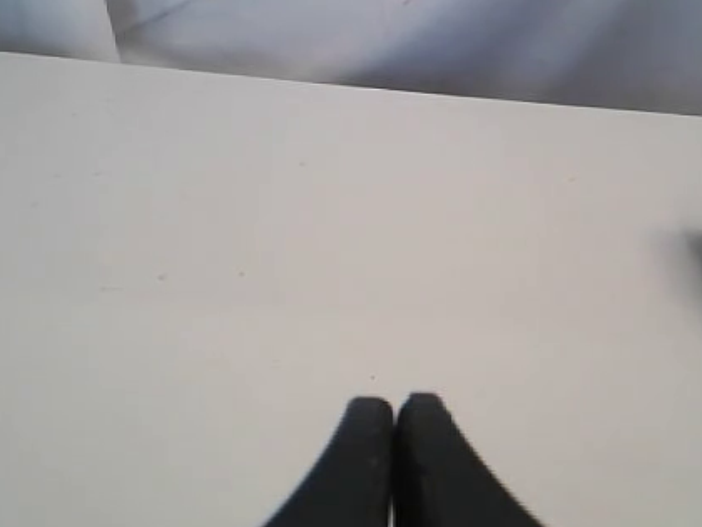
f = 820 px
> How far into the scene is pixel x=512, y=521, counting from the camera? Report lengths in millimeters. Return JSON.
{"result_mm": 81}
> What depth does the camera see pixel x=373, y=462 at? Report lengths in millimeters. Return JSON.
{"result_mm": 94}
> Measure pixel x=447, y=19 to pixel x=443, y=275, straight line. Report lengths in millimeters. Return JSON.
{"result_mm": 434}
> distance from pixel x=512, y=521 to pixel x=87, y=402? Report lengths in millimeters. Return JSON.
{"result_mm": 325}
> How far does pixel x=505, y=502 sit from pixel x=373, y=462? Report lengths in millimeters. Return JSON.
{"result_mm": 16}
